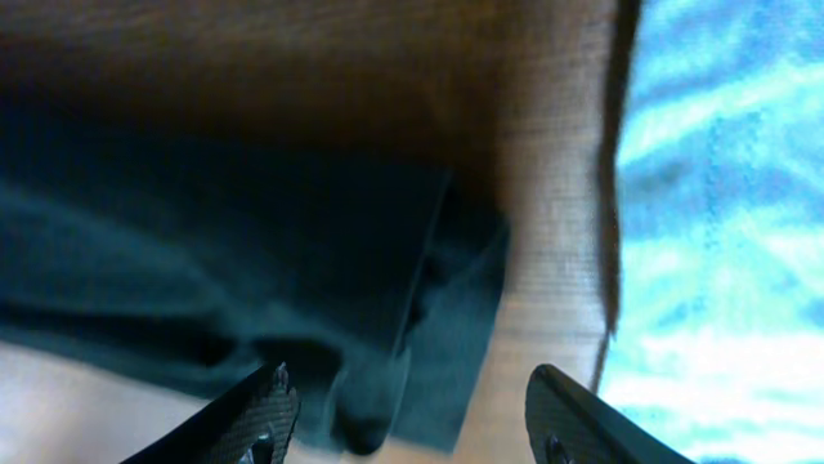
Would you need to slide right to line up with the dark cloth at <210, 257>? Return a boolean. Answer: false
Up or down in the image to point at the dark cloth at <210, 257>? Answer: Needs to go up.
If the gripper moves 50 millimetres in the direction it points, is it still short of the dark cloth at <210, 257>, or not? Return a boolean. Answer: false
